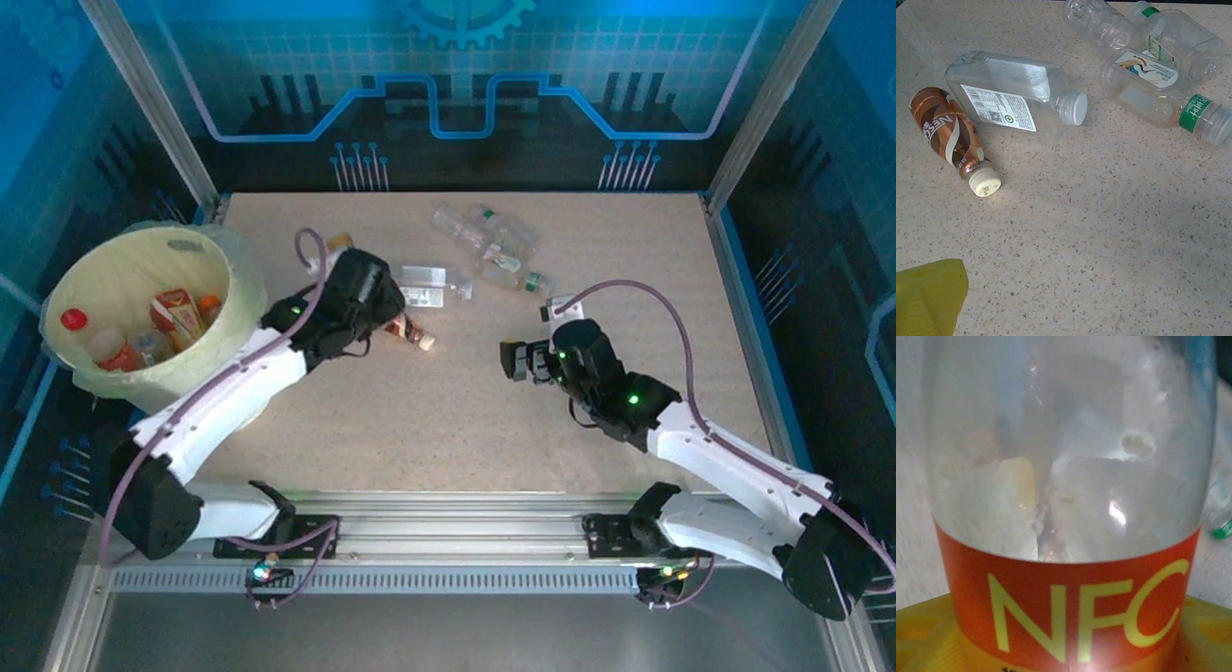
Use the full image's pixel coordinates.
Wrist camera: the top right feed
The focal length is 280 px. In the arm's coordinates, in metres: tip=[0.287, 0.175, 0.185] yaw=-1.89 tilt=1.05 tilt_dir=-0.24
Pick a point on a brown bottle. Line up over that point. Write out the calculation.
Brown bottle: pixel (946, 136)
Spot straight below the gripper: (1128, 320)
Error right in the image: about -0.194 m
Error up in the image: about 0.183 m
Image right, in the arm's axes = (cos(yaw), sin(yaw)) = (cos(-1.89), sin(-1.89)) = (-0.314, -0.949)
Image up, in the arm's axes = (-sin(yaw), cos(yaw)) = (0.949, -0.314)
Move = error right * image right + error up * image up = -0.194 * (-0.314, -0.949) + 0.183 * (0.949, -0.314) = (0.235, 0.127) m
Goal = tip + move = (0.287, 0.175) + (0.235, 0.127) = (0.522, 0.302) m
Length of the move = sqrt(0.235^2 + 0.127^2) = 0.267 m
Lined up before moving (within 0.02 m)? 0.267 >= 0.02, so no
